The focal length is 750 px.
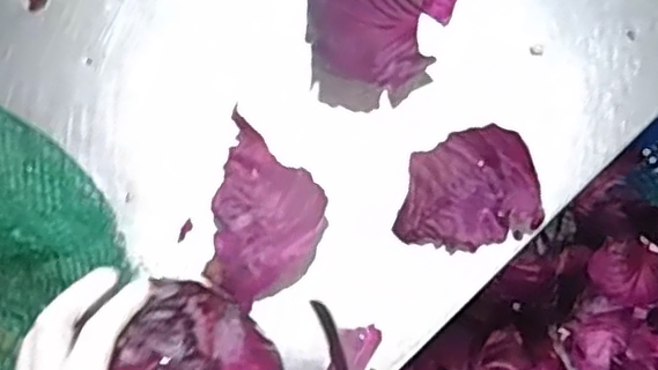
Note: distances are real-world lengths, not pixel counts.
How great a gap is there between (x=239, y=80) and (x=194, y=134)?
0.057 metres

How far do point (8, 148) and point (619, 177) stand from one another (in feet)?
2.619

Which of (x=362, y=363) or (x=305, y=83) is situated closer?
(x=362, y=363)

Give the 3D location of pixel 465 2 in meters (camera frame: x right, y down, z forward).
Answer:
(0.108, -0.144, 0.599)

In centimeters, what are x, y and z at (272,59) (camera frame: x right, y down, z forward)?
(-4.5, -9.9, 59.9)

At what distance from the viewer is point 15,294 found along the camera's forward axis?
541 mm

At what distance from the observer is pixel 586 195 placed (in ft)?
3.368

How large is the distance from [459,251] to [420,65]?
142mm

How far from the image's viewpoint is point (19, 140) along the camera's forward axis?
1.693 feet

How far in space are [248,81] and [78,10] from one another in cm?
15.2

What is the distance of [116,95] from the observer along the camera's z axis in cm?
59.3

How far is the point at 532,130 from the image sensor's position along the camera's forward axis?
1.893 ft

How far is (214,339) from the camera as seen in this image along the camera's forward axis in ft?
1.386

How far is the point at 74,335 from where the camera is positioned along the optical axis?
0.404 m

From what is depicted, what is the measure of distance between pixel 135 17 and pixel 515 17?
0.993ft

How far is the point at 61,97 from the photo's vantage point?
59.1cm

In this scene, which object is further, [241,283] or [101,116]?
[101,116]

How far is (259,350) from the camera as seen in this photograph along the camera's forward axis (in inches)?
17.38

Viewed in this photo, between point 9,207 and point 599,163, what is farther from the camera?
point 599,163

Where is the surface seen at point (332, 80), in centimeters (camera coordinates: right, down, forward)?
(0.3, -8.1, 59.0)

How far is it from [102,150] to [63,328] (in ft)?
0.668
